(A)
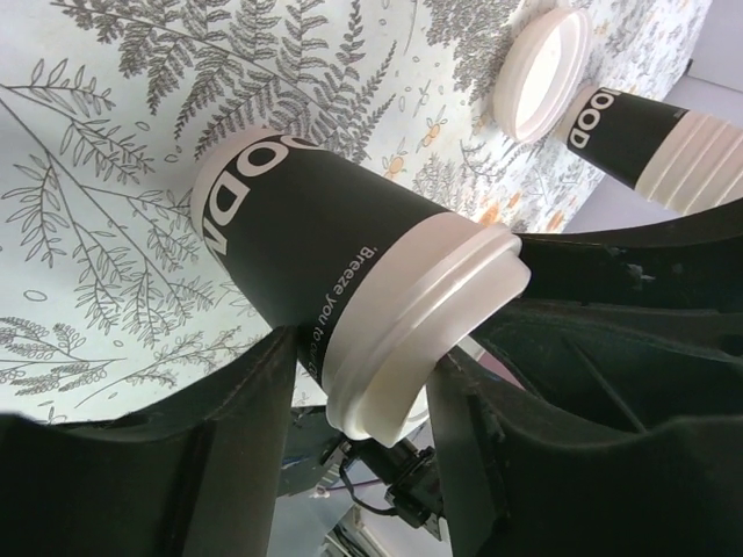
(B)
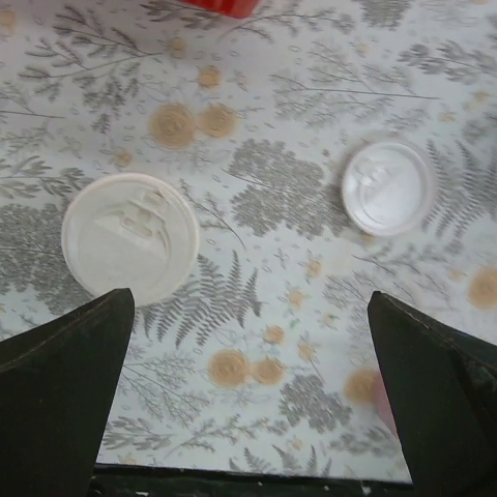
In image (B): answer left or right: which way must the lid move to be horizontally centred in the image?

right

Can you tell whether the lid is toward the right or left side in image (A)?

right

